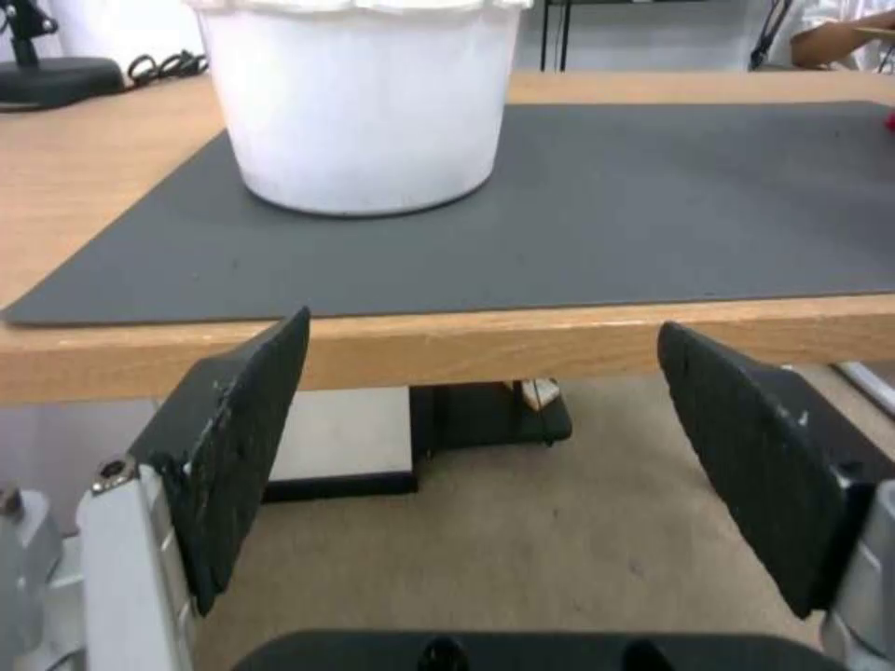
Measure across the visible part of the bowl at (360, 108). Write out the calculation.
Physical size ≈ 18.6 cm
Edges: (221, 108), (503, 108)
Size in pixels = 503 − 221 = 282 px
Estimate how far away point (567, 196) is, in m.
0.33
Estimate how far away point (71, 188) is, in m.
0.33
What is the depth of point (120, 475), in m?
0.07
